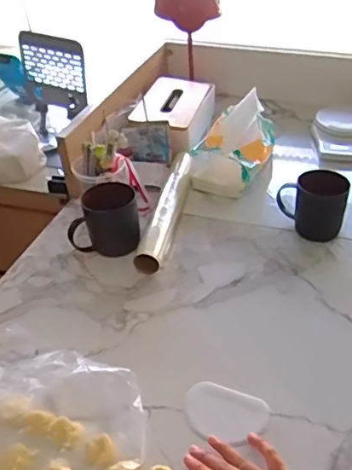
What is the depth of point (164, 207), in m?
0.848
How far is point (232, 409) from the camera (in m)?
0.598
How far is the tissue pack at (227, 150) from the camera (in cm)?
96.7
